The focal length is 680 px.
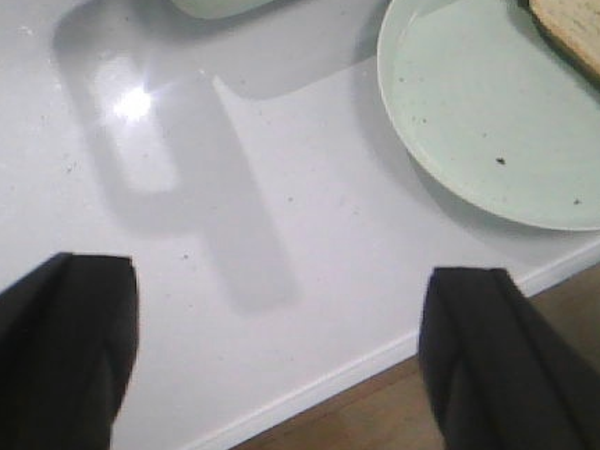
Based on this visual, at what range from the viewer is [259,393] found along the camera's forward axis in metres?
0.34

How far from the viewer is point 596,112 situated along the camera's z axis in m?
0.36

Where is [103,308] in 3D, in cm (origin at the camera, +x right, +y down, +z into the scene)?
(-2.8, 1.2, 10.0)

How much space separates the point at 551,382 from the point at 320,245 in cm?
27.0

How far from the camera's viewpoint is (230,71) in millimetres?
387

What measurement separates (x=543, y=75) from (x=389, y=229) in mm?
120

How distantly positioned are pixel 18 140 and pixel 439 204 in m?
0.24

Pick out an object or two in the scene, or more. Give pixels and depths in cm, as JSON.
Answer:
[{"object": "pale green plate", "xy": [464, 127], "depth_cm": 36.3}]

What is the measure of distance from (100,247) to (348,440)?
0.77 metres

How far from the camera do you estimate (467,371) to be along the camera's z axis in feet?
0.30

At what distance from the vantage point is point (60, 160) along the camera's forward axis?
380mm

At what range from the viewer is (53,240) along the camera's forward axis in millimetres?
367

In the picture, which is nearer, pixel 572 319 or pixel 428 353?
pixel 428 353

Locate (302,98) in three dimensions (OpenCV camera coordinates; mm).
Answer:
(2, -71, 379)

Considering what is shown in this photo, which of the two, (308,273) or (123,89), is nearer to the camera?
(308,273)

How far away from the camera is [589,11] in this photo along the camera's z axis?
36.0cm

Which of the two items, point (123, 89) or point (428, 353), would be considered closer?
point (428, 353)

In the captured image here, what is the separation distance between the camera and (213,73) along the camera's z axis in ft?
1.27
